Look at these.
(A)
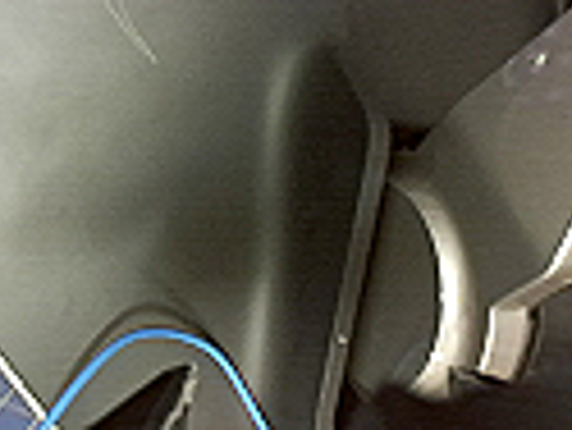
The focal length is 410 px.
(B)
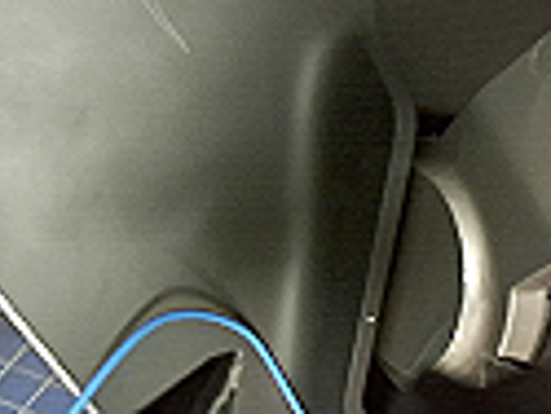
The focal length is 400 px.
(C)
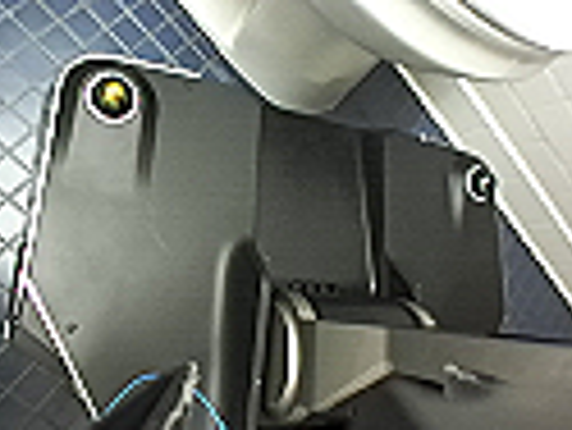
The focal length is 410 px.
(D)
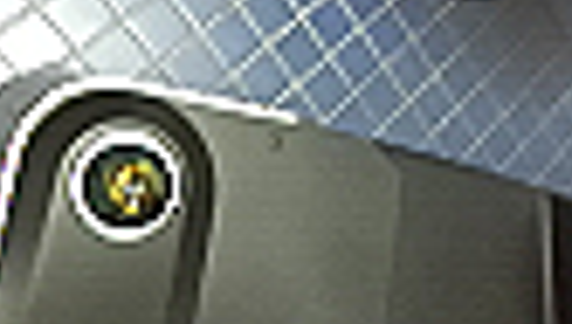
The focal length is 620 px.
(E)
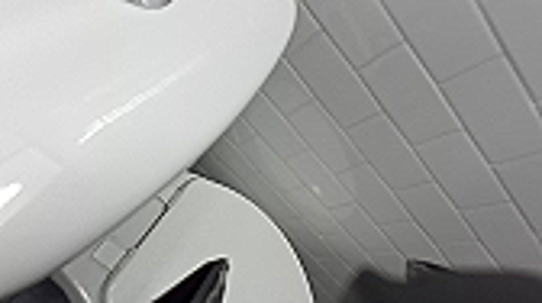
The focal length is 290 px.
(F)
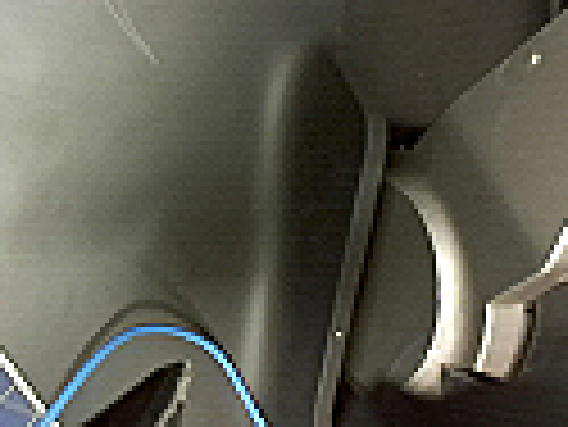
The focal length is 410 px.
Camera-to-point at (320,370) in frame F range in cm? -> The distance from the camera to the point at (320,370) in frame F is 20.0cm.
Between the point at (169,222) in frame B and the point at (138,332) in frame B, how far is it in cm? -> The distance of the point at (138,332) in frame B from the point at (169,222) in frame B is about 5.5cm.
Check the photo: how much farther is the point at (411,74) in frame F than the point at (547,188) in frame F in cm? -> Along the depth axis, the point at (411,74) in frame F lies beyond the point at (547,188) in frame F by 12.7cm.
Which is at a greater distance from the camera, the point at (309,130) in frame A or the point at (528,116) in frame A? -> Of the point at (309,130) in frame A and the point at (528,116) in frame A, the more remote from the camera is the point at (309,130) in frame A.
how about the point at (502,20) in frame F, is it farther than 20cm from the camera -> Yes.
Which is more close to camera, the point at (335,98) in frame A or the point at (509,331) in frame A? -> From the camera's viewpoint, the closer of the point at (335,98) in frame A and the point at (509,331) in frame A is the point at (509,331) in frame A.
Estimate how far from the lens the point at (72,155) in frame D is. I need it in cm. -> The z-distance from the camera to the point at (72,155) in frame D is 31.4cm.
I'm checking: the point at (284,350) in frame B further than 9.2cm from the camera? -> Yes.
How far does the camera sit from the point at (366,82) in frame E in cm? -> The point at (366,82) in frame E sits 43.2cm from the camera.
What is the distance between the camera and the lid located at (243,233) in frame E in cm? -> Seen from the camera, the lid located at (243,233) in frame E lies at a depth of 58.4cm.
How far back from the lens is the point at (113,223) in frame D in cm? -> The photo places the point at (113,223) in frame D at a depth of 31.4cm.
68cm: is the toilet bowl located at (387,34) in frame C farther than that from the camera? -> No.
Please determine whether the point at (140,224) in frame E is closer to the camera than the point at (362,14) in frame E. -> No.
